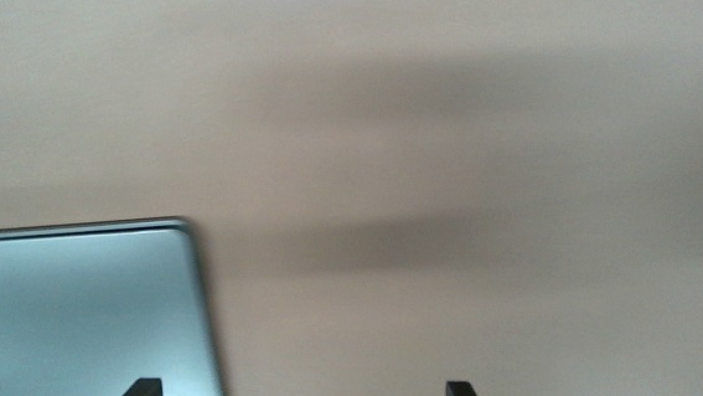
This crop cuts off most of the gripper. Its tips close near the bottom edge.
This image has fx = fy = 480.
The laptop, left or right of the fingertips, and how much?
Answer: Looks like 158mm left.
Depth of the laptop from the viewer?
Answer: It's 288mm away.
